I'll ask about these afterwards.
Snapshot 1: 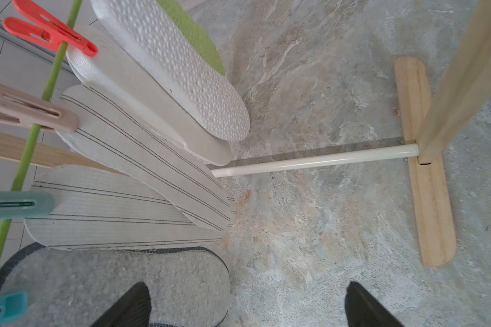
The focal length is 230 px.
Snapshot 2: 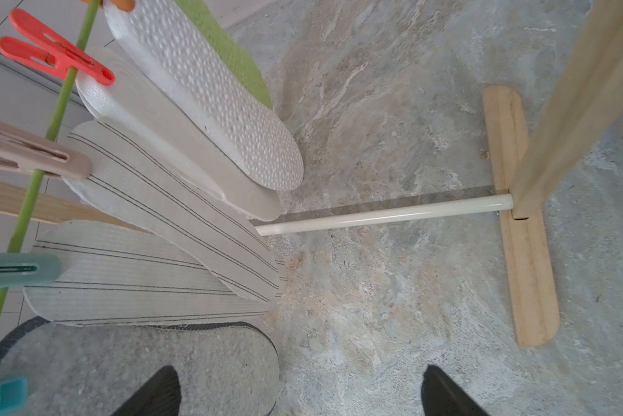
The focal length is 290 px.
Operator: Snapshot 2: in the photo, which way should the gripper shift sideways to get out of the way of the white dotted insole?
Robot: Right
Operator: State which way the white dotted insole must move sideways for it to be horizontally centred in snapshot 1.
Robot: Right
